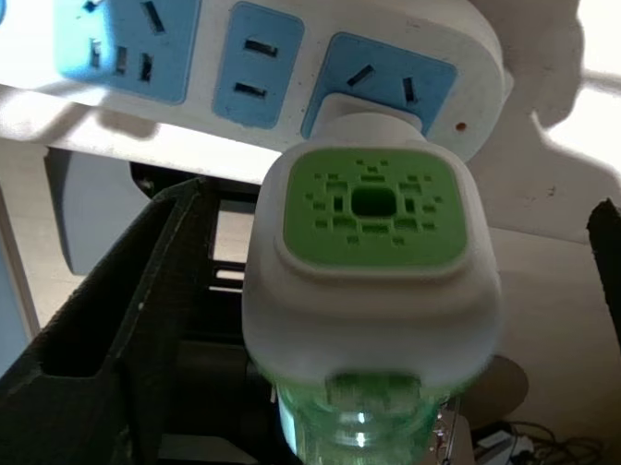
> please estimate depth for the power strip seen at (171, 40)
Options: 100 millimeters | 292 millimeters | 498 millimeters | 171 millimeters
171 millimeters
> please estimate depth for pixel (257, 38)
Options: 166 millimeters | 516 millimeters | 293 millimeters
166 millimeters
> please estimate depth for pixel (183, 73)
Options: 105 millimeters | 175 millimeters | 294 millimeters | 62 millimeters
175 millimeters
